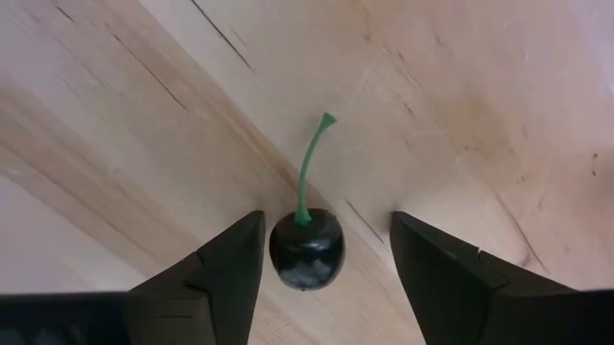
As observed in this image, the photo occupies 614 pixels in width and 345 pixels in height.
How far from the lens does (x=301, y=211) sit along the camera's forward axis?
0.102 metres

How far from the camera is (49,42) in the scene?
92 mm

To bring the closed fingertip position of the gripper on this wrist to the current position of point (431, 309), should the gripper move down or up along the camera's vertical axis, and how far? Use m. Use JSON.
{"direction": "down", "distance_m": 0.017}

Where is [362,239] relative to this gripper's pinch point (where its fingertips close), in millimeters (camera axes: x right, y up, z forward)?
(10, -7, 7)

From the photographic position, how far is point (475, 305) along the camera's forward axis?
6.4 centimetres

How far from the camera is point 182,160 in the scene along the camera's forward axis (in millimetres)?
107

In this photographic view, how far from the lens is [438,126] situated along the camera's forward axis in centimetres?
10.1

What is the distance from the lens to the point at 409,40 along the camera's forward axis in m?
0.092

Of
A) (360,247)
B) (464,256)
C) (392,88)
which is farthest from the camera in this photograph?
(360,247)

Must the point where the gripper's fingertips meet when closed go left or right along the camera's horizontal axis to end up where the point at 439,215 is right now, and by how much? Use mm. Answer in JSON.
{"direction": "right", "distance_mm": 38}

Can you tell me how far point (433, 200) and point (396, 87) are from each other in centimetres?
4.2

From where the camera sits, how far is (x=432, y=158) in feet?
0.345

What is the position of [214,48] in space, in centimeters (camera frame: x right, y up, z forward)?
(-2.7, 3.7, 9.4)

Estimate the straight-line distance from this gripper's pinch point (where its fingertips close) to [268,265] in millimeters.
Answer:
33

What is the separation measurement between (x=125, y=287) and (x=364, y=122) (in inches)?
4.43

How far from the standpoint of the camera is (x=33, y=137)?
0.103 meters

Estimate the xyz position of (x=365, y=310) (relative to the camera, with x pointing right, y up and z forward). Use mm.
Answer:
(24, -58, 130)

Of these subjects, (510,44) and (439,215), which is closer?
(510,44)

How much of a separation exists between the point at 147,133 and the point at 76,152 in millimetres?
26

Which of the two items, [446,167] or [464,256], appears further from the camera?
[446,167]

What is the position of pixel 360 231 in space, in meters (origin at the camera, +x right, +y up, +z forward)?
(0.020, -0.022, 0.115)

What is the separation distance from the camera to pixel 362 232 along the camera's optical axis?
11.5cm

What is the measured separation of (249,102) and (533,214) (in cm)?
10.8

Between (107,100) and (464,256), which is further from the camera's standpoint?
(107,100)

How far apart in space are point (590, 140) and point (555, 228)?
0.034 m

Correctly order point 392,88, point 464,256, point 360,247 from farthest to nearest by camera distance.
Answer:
point 360,247 > point 392,88 > point 464,256

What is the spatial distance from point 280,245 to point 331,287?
0.041 m
